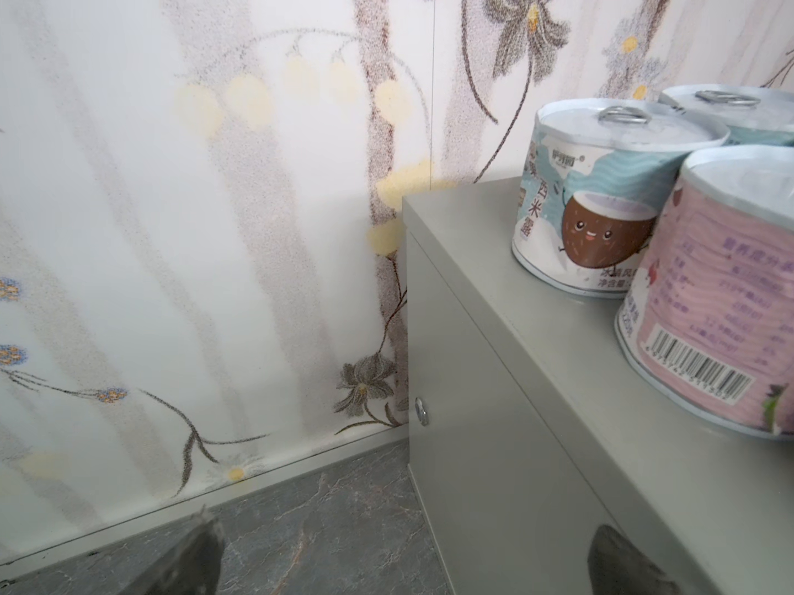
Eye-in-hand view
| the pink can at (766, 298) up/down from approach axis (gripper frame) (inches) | up 2 |
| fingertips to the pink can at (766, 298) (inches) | 5 |
